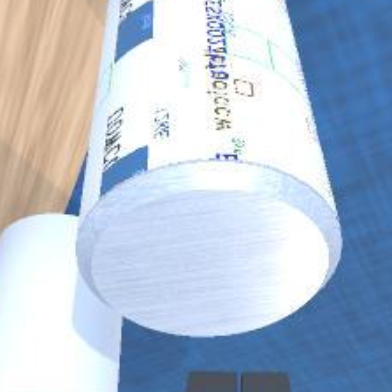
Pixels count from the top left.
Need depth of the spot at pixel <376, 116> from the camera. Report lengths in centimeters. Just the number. 27.5
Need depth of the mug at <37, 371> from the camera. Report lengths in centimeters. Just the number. 25.1
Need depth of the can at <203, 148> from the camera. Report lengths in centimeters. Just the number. 13.5
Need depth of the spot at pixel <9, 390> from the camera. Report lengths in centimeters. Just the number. 24.5
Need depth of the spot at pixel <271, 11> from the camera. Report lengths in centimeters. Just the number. 19.2
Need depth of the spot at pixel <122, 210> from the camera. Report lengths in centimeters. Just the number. 13.7
